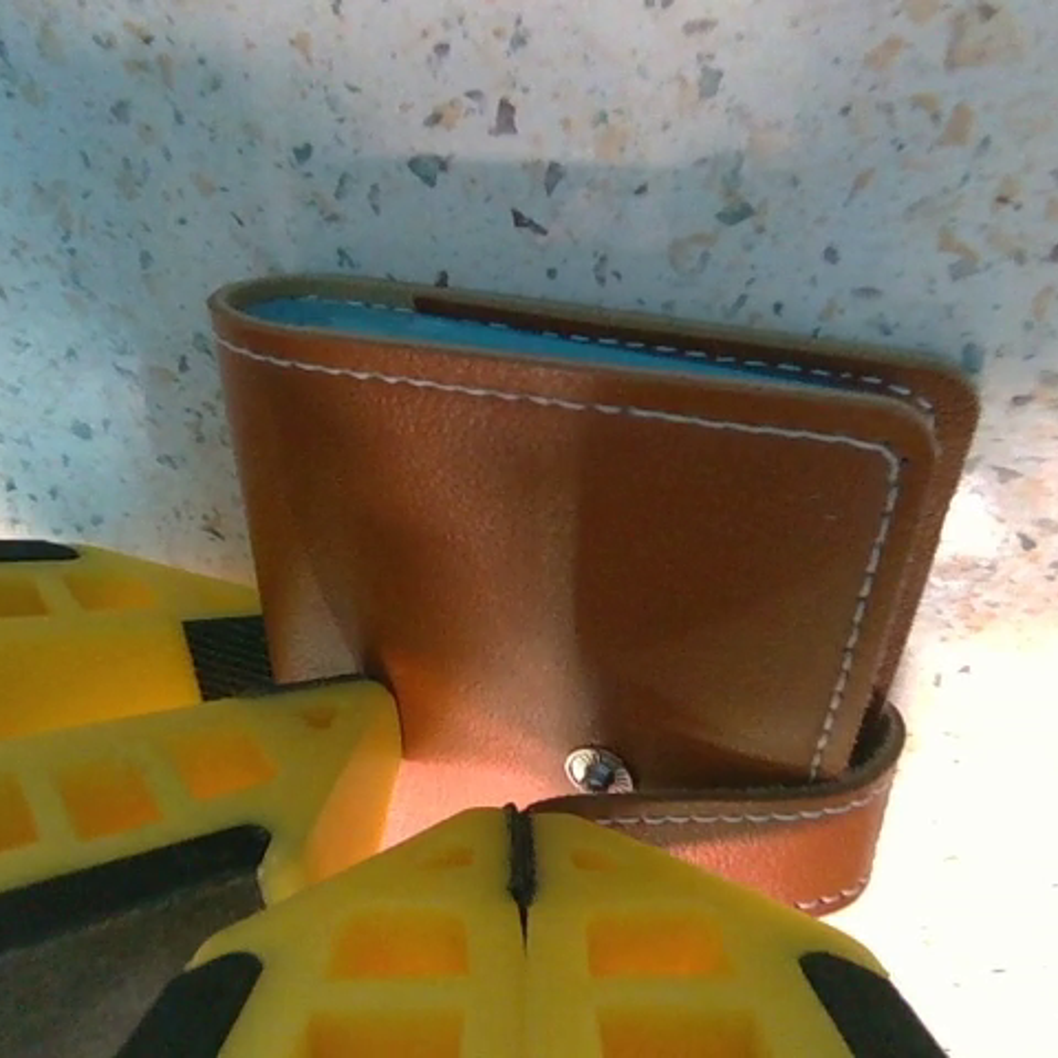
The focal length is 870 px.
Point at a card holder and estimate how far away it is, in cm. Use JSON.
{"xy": [622, 545], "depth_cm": 8.4}
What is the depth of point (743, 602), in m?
0.083
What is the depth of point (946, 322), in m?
0.080
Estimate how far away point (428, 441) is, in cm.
8.5
